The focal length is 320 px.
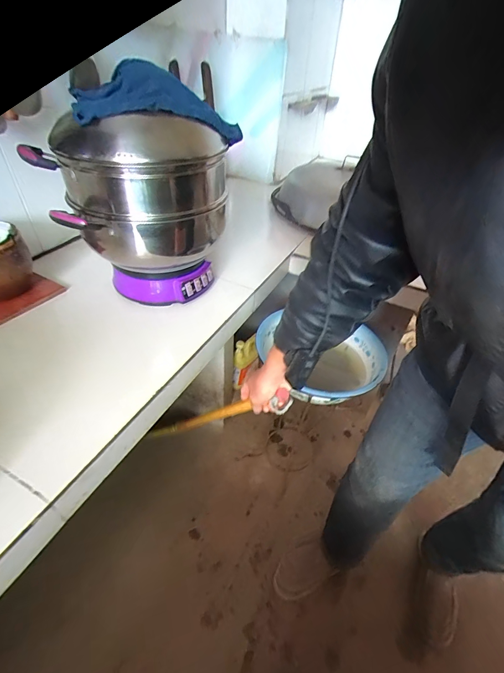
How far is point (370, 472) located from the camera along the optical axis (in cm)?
63.0

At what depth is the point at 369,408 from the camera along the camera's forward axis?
1400 mm

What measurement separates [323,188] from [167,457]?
1.206 meters

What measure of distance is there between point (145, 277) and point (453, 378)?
61.9 centimetres

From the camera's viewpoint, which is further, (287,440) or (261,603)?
(287,440)

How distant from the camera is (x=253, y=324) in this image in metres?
1.239

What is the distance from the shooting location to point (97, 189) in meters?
0.596

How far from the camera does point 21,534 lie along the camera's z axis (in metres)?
0.413

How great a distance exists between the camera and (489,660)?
84.2 cm

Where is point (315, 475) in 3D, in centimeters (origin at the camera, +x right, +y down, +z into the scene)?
(23.5, 51.3, 119.7)

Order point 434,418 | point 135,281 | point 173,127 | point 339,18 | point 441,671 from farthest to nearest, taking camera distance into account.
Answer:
point 339,18, point 441,671, point 135,281, point 173,127, point 434,418

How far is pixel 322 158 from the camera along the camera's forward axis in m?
1.970

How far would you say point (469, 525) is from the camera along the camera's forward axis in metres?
0.859

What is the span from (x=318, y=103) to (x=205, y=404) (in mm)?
1615

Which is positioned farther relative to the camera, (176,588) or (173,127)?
(176,588)

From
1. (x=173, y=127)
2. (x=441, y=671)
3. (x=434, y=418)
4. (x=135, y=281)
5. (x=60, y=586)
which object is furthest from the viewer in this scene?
(x=60, y=586)

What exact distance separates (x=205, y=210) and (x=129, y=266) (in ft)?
0.670

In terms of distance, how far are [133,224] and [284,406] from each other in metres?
0.443

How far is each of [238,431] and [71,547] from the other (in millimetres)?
666

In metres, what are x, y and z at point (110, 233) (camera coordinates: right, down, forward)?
(-0.270, -0.197, 0.616)

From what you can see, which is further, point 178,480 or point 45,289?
point 178,480

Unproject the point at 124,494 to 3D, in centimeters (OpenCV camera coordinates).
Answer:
(-44.0, 54.3, 111.5)

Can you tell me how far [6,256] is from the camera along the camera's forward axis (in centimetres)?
70.7
